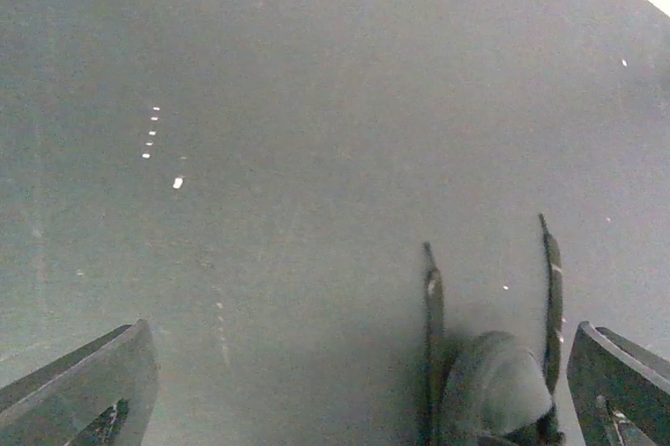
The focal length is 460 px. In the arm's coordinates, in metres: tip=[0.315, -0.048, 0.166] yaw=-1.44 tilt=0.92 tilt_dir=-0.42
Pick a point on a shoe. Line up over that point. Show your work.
Shoe: at (499, 410)
Going straight down, the gripper lands at: (179, 338)
Gap right in the image ≈ 0.187 m
Gap up in the image ≈ -0.042 m
Image right, in the arm's axes = (cos(yaw), sin(yaw)) = (cos(-1.44), sin(-1.44)) = (0.130, -0.991)
Image up, in the arm's axes = (-sin(yaw), cos(yaw)) = (0.991, 0.130)
Move = gap right * image right + gap up * image up = 0.187 * (0.130, -0.991) + (-0.042) * (0.991, 0.130) = (-0.017, -0.191) m
New position = tip + move = (0.315, -0.048) + (-0.017, -0.191) = (0.298, -0.239) m
Distance to move = sqrt((-0.017)^2 + (-0.191)^2) = 0.192 m
Already lined up (within 0.02 m)? 0.192 >= 0.02, so no
